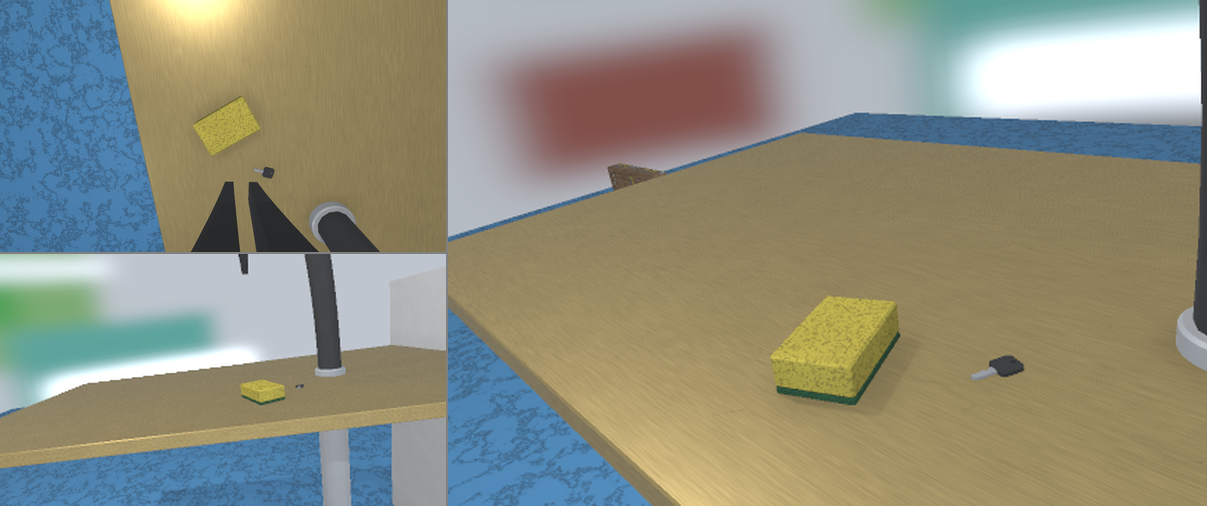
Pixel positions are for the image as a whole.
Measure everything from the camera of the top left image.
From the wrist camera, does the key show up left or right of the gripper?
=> right
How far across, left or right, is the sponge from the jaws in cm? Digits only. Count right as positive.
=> -0.9
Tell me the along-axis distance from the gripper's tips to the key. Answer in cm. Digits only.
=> 30.0
